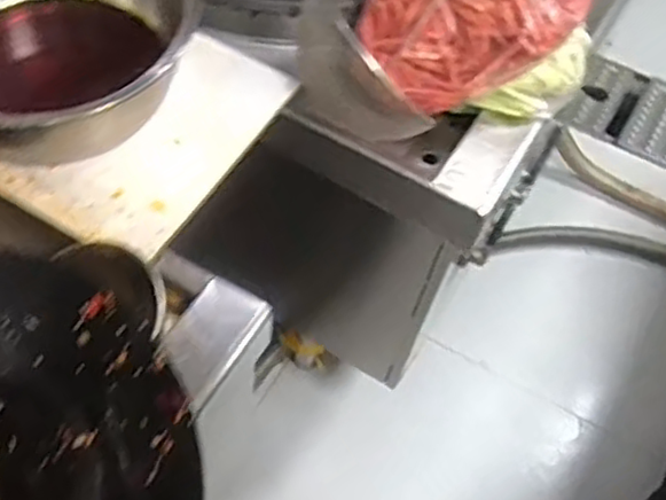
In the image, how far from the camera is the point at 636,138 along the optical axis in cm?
212.6

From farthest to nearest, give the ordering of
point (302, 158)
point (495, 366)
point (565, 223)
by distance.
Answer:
point (565, 223) > point (495, 366) > point (302, 158)

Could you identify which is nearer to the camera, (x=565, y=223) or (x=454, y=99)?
(x=454, y=99)

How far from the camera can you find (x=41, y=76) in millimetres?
1035

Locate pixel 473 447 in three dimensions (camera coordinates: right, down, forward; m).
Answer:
(0.299, 0.429, 1.645)

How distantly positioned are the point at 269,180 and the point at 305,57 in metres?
0.371

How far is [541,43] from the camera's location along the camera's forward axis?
0.967 m

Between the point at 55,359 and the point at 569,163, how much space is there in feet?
5.177

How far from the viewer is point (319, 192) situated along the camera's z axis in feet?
4.381

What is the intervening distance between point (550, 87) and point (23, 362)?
2.415 ft

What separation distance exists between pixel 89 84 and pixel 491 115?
55.1 cm

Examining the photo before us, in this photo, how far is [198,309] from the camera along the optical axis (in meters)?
0.832

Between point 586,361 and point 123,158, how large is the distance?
1.175 metres

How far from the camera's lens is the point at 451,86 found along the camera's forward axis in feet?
3.373

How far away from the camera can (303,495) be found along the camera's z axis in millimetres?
1530

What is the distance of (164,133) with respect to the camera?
3.151ft

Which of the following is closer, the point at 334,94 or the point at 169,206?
the point at 169,206

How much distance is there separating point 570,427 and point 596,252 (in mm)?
429

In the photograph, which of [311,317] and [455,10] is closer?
[455,10]

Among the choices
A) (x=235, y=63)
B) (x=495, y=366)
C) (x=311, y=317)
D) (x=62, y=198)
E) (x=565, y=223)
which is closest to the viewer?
(x=62, y=198)

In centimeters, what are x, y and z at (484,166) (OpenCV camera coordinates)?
(18.8, -10.1, 101.8)

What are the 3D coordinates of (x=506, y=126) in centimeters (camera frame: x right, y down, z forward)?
(21.9, -15.4, 104.4)

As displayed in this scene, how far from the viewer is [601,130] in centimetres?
212.9
